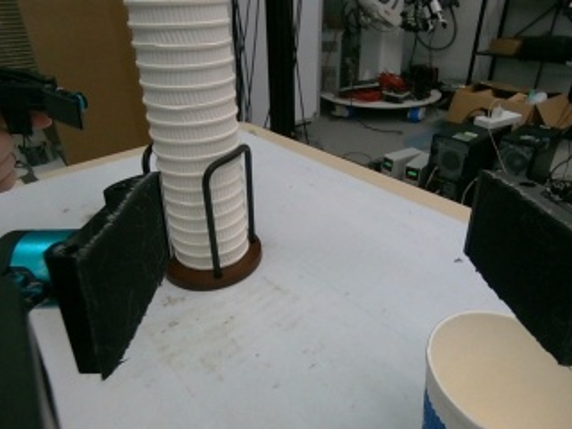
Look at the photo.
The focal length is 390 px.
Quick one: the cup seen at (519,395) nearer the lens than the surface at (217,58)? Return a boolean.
true
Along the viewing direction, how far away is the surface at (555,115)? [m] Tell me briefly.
Somewhere near 2.26 m.
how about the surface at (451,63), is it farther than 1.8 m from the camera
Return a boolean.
true
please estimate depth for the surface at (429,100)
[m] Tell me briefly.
Approximately 3.01 m.
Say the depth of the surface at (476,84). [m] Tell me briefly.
2.70 m from the camera.
